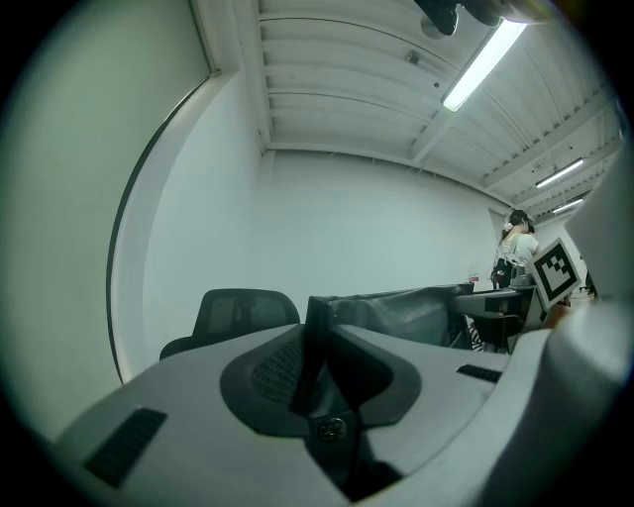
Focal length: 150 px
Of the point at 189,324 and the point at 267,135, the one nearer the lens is the point at 189,324.
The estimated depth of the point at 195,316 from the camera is 60 cm.
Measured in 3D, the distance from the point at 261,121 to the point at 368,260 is 188 cm.
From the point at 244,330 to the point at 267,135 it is 189 cm.
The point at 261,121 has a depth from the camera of 123 cm.
